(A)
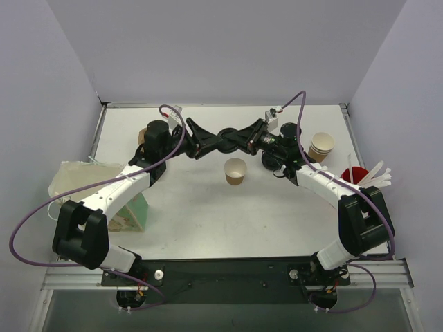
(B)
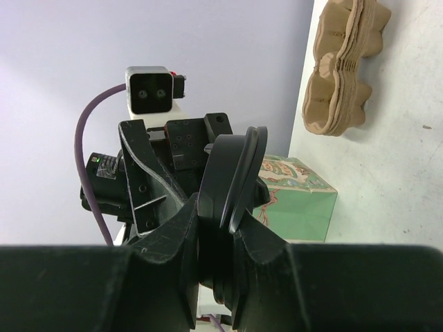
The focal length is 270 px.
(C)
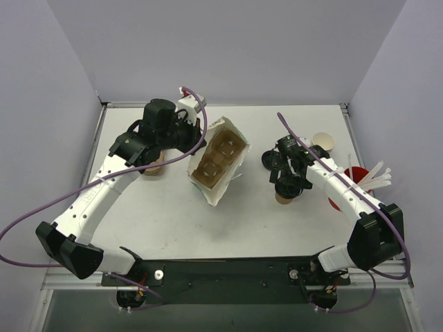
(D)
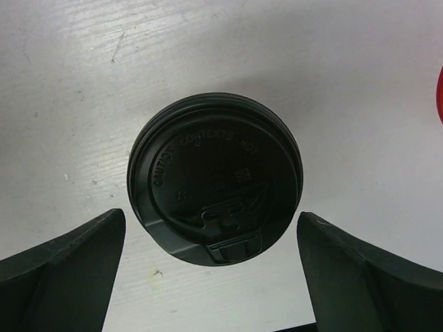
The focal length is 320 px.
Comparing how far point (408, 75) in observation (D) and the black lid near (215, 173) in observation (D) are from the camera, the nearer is the black lid near (215, 173) in observation (D).
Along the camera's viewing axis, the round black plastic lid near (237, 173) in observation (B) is 0.108 meters out.
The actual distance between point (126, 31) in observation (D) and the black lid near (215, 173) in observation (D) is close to 0.129 meters.
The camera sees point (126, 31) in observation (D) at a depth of 0.216 meters.
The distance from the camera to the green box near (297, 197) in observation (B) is 0.489 meters.
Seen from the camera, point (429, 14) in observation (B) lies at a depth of 0.329 meters.
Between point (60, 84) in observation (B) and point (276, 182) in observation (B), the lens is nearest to point (276, 182) in observation (B).
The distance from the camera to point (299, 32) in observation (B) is 0.689 meters.
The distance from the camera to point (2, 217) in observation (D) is 0.262 meters.
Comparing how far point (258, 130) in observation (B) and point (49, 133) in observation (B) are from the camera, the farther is point (49, 133) in observation (B).
